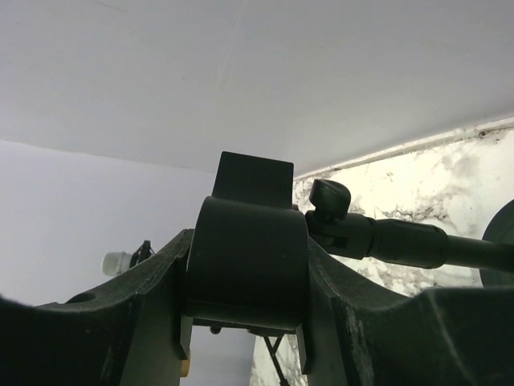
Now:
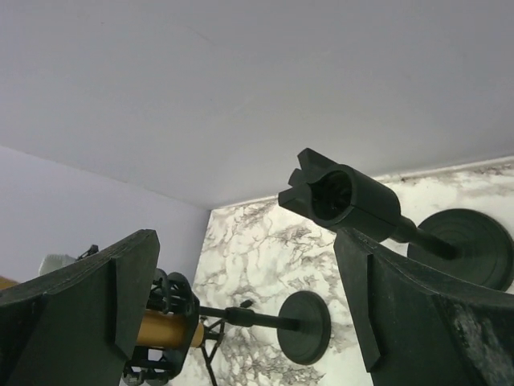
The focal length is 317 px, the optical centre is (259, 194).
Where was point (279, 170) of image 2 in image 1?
[315, 141]
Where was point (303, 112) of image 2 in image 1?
[289, 68]
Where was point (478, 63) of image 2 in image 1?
out of view
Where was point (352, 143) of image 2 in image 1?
[381, 96]
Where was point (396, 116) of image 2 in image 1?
[424, 42]
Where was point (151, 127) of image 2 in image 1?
[160, 118]
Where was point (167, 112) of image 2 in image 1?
[158, 101]
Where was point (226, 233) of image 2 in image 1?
hidden
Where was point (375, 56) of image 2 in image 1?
out of view
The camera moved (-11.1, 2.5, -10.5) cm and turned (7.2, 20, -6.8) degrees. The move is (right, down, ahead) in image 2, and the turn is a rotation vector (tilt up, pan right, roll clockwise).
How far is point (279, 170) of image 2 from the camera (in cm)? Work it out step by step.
Match in image 1: (315, 141)
Lens distortion: small
Without the rotation = (315, 141) rotated by (-7.2, -20, 6.8) degrees = (207, 182)
Shift in x = 207 - 279 = -72 px
Pixels from centre = 207 - 259 = -52 px
Depth = (focal length * move right - pixels from centre * move ahead) / shift = (317 * (-11.1) - (-52) * (-10.5)) / (-72) = (-3518.7 - 546) / (-72) = -4064.7 / (-72) = 56.5 cm
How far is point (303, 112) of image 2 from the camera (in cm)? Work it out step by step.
Match in image 1: (289, 68)
Lens distortion: small
Without the rotation = (289, 68) rotated by (-7.2, -20, 6.8) degrees = (190, 108)
Shift in x = 190 - 303 = -113 px
Pixels from centre = 190 - 259 = -69 px
Depth = (focal length * move right - pixels from centre * move ahead) / shift = (317 * (-11.1) - (-69) * (-10.5)) / (-113) = (-3518.7 - 724.5) / (-113) = -4243.2 / (-113) = 37.6 cm
